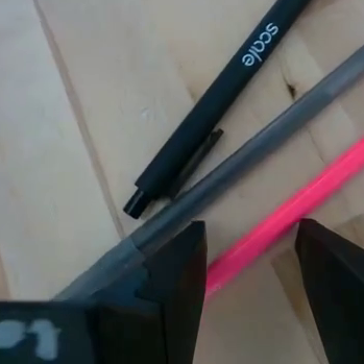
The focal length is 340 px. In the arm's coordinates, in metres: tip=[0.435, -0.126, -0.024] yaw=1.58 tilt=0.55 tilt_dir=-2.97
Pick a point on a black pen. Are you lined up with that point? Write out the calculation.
Black pen: at (224, 93)
Where the gripper would land: (258, 238)
Offset right in the image ≈ -0.008 m
Offset up in the image ≈ 0.041 m
Image right, in the arm's axes = (cos(yaw), sin(yaw)) = (cos(1.58), sin(1.58)) = (-0.009, 1.000)
Image up, in the arm's axes = (-sin(yaw), cos(yaw)) = (-1.000, -0.009)
Move = offset right * image right + offset up * image up = -0.008 * (-0.009, 1.000) + 0.041 * (-1.000, -0.009) = (-0.041, -0.008) m
New position = tip + move = (0.435, -0.126) + (-0.041, -0.008) = (0.394, -0.134) m
Distance to move = sqrt((-0.041)^2 + (-0.008)^2) = 0.042 m
Lined up (within 0.02 m)? 0.042 >= 0.02, so no
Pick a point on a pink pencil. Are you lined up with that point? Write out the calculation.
Pink pencil: at (339, 176)
Where the gripper would land: (258, 238)
Offset right in the image ≈ 0.023 m
Offset up in the image ≈ 0.017 m
Image right, in the arm's axes = (cos(yaw), sin(yaw)) = (cos(1.58), sin(1.58)) = (-0.009, 1.000)
Image up, in the arm's axes = (-sin(yaw), cos(yaw)) = (-1.000, -0.009)
Move = offset right * image right + offset up * image up = 0.023 * (-0.009, 1.000) + 0.017 * (-1.000, -0.009) = (-0.017, 0.023) m
New position = tip + move = (0.435, -0.126) + (-0.017, 0.023) = (0.418, -0.103) m
Distance to move = sqrt((-0.017)^2 + 0.023^2) = 0.029 m
Lined up (within 0.02 m)? 0.029 >= 0.02, so no
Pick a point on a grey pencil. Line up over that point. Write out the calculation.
Grey pencil: at (276, 140)
Where the gripper would land: (258, 238)
Offset right in the image ≈ 0.006 m
Offset up in the image ≈ 0.027 m
Image right, in the arm's axes = (cos(yaw), sin(yaw)) = (cos(1.58), sin(1.58)) = (-0.009, 1.000)
Image up, in the arm's axes = (-sin(yaw), cos(yaw)) = (-1.000, -0.009)
Move = offset right * image right + offset up * image up = 0.006 * (-0.009, 1.000) + 0.027 * (-1.000, -0.009) = (-0.027, 0.006) m
New position = tip + move = (0.435, -0.126) + (-0.027, 0.006) = (0.408, -0.120) m
Distance to move = sqrt((-0.027)^2 + 0.006^2) = 0.028 m
Lined up to begin with (within 0.02 m)? 0.028 >= 0.02, so no
